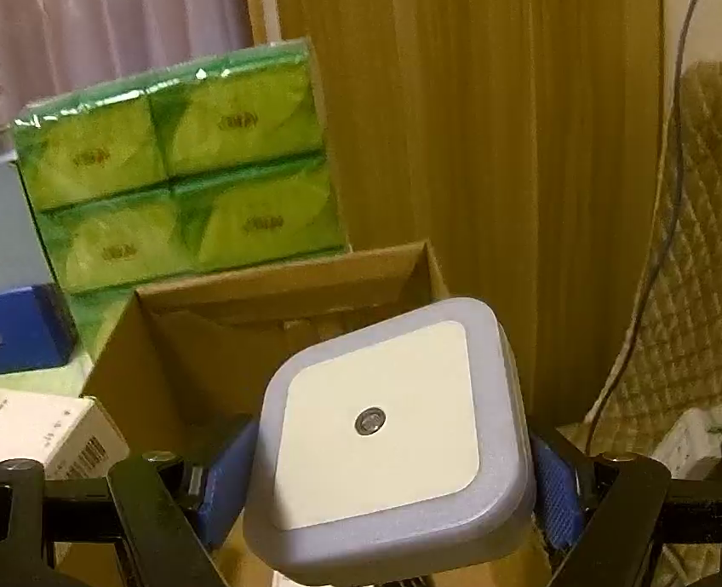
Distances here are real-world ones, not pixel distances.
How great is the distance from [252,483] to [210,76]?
41.9 cm

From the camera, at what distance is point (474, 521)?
0.100 metres

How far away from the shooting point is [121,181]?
50.5 cm

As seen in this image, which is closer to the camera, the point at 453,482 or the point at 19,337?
the point at 453,482

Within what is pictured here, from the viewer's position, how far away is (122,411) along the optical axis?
1.246ft

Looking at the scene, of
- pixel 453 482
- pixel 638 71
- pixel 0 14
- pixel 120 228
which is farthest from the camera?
pixel 0 14

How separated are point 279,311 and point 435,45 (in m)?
0.427

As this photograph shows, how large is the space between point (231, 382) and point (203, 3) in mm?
1165

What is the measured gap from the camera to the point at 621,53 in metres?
0.752

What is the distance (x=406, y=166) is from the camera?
77.2 cm

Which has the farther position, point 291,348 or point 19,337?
point 19,337

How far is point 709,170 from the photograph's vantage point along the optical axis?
0.647 meters

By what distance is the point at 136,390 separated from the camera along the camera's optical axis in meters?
0.410

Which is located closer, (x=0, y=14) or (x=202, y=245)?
(x=202, y=245)

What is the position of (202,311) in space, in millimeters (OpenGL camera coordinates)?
(-112, -13, -440)

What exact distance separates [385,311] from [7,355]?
0.408 meters

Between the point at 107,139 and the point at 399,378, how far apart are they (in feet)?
1.450

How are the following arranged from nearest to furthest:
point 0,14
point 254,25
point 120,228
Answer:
point 120,228, point 254,25, point 0,14

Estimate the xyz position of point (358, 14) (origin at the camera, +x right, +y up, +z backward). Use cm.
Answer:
(-0.5, 31.5, -67.4)

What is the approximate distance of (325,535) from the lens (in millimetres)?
110

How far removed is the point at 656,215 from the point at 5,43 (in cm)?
146.3

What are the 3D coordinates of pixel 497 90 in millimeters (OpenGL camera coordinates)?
(168, 250, -748)

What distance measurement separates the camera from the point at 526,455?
0.108 m
